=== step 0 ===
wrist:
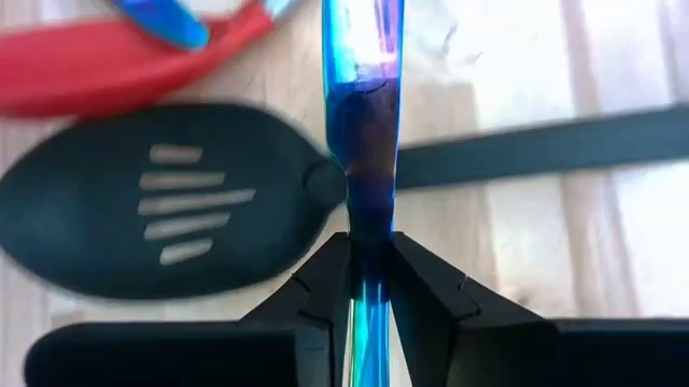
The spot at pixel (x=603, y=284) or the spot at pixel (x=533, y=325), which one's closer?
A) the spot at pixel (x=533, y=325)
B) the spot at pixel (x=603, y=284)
A) the spot at pixel (x=533, y=325)

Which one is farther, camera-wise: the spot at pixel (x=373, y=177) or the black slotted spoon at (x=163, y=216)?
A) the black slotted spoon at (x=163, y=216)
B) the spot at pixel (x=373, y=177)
A) the black slotted spoon at (x=163, y=216)

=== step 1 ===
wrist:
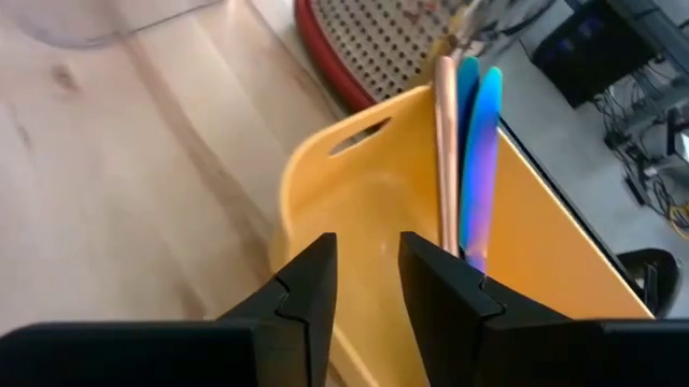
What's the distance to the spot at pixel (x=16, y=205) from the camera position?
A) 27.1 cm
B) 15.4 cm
B) 15.4 cm

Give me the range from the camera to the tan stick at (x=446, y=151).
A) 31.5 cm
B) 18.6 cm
B) 18.6 cm

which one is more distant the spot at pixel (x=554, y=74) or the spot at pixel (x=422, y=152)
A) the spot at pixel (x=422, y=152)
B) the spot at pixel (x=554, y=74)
B) the spot at pixel (x=554, y=74)

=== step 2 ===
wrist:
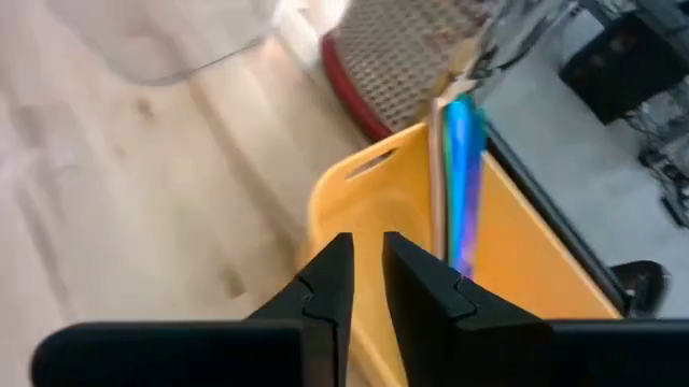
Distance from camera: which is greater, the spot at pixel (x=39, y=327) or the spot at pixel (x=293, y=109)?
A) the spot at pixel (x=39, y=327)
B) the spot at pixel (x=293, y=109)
B) the spot at pixel (x=293, y=109)

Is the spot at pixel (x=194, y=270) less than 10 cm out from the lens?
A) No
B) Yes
A) No

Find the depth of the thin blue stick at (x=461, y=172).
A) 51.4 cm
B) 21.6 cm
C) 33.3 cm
B) 21.6 cm

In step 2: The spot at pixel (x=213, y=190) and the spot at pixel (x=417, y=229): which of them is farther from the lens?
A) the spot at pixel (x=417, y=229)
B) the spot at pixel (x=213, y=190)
A) the spot at pixel (x=417, y=229)

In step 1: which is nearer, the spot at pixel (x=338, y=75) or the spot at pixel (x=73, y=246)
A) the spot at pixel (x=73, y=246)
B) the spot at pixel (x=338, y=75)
A) the spot at pixel (x=73, y=246)

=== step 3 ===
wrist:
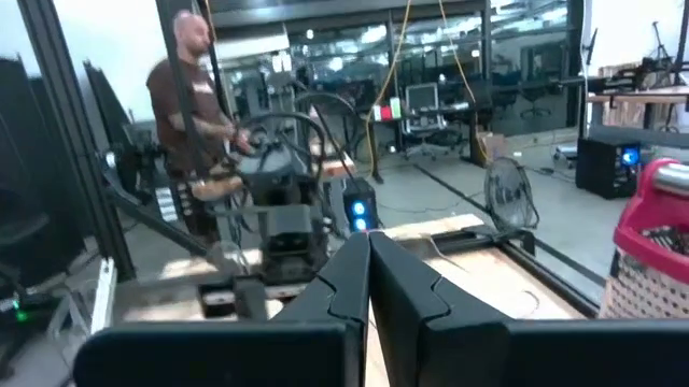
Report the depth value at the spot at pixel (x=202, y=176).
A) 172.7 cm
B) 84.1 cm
A) 172.7 cm

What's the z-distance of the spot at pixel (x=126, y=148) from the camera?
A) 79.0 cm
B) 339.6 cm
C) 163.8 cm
C) 163.8 cm

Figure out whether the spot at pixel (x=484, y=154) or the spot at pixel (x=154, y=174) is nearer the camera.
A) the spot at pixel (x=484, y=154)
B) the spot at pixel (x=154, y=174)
B) the spot at pixel (x=154, y=174)

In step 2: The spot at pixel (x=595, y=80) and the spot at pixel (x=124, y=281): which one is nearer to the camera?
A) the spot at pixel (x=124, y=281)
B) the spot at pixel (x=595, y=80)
A) the spot at pixel (x=124, y=281)

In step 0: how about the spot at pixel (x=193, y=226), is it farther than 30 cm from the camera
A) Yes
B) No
B) No

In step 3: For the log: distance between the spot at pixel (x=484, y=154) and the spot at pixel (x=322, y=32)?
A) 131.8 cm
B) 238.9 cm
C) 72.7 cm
B) 238.9 cm

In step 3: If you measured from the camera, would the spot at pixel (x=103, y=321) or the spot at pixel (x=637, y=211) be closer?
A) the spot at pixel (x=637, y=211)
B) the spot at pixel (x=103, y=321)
A) the spot at pixel (x=637, y=211)

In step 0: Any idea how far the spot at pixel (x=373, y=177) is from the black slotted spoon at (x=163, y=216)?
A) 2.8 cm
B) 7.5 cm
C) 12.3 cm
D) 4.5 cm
C) 12.3 cm

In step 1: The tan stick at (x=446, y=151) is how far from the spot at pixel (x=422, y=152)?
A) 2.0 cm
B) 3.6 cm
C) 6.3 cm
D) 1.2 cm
B) 3.6 cm

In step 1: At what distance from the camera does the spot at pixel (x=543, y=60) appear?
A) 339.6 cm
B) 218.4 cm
B) 218.4 cm

